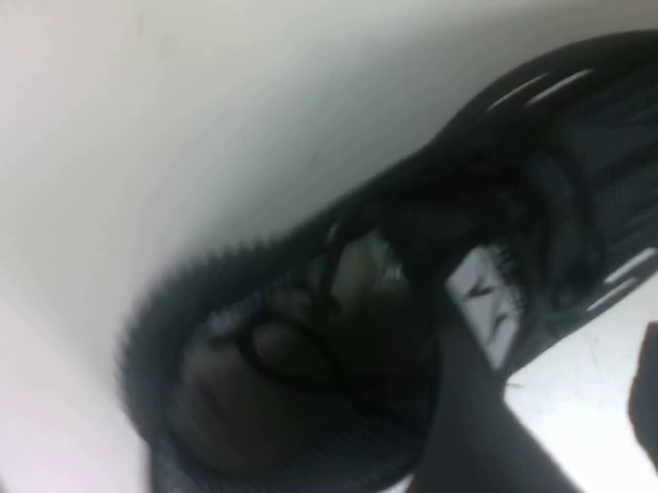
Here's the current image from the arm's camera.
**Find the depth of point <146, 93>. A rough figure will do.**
0.24 m

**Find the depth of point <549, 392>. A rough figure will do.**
0.28 m

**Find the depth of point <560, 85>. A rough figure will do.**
0.21 m

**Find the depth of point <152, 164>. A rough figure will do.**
0.24 m

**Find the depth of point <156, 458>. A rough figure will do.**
0.24 m

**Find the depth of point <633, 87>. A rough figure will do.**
0.21 m

